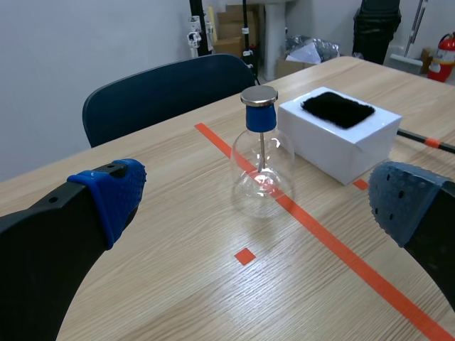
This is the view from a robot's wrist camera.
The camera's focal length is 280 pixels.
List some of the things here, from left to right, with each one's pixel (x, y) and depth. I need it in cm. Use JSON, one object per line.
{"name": "dark blue chair", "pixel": [124, 106], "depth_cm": 62.2}
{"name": "cardboard box", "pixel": [230, 24], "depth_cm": 240.8}
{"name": "cardboard box", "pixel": [234, 46], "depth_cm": 236.7}
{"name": "clear glass jar", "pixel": [262, 158], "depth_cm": 37.3}
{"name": "cardboard box", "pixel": [284, 67], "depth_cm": 232.9}
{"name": "clear plastic bag", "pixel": [327, 50], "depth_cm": 218.9}
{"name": "white box", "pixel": [343, 155], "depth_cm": 40.2}
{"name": "black trash bin", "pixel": [376, 22], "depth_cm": 204.8}

